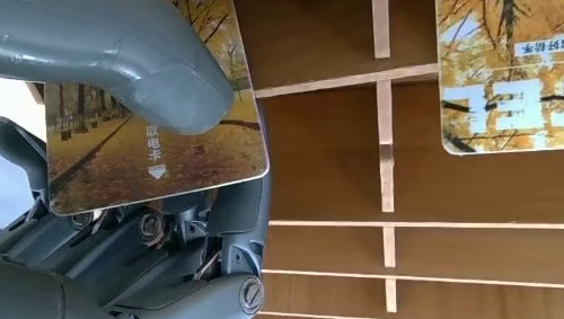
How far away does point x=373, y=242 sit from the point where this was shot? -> 18.8 cm.
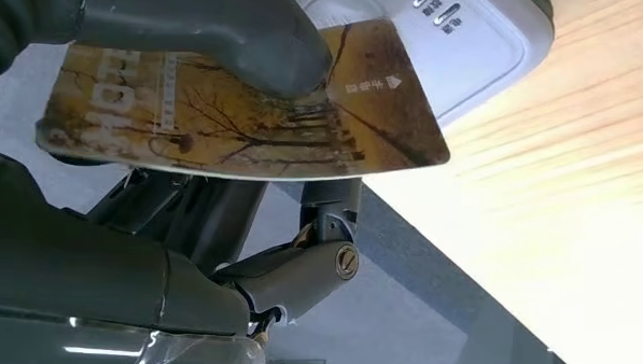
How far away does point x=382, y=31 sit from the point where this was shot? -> 13.0 cm.
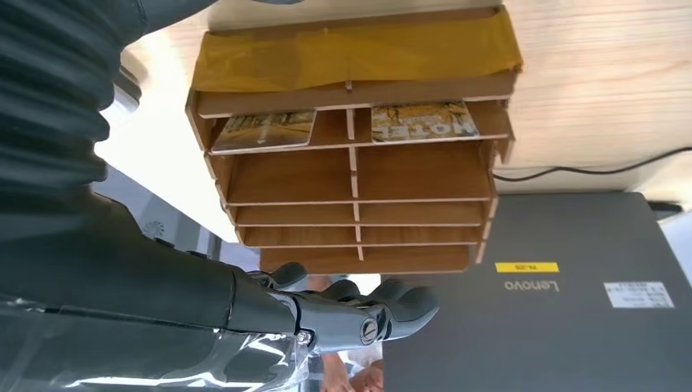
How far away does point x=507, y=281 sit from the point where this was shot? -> 42.8 cm.
